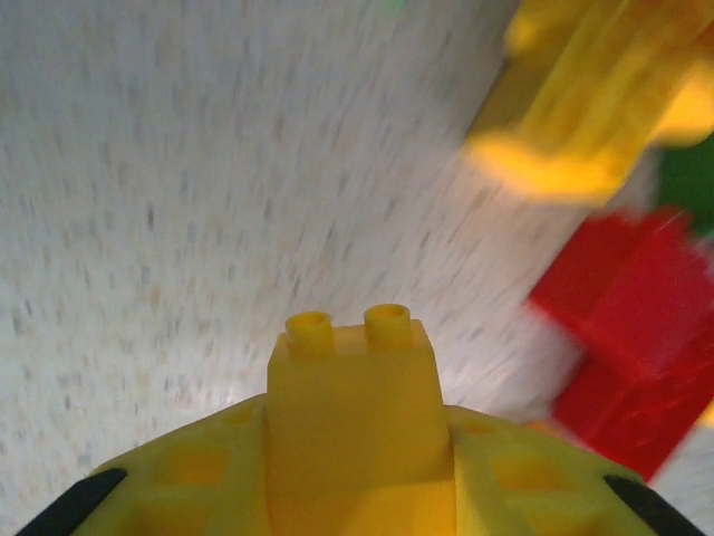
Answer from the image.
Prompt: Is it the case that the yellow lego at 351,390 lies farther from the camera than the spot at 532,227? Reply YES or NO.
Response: NO

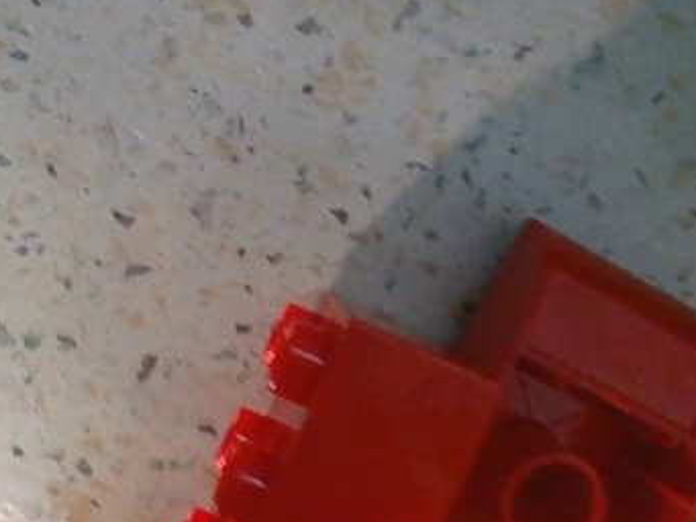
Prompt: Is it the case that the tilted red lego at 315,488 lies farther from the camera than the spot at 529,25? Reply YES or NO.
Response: NO

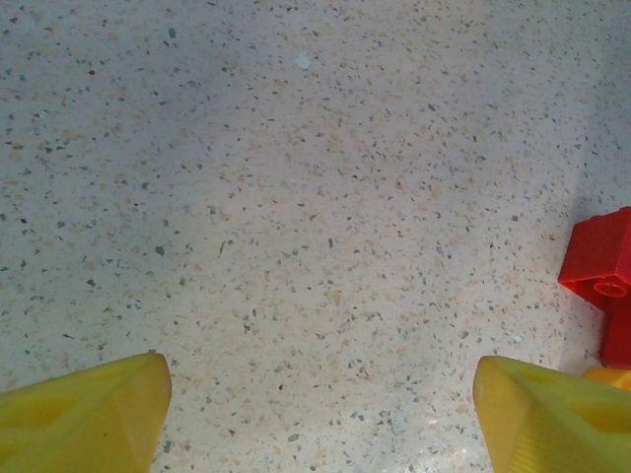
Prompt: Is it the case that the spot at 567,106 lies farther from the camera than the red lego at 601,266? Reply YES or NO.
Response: YES

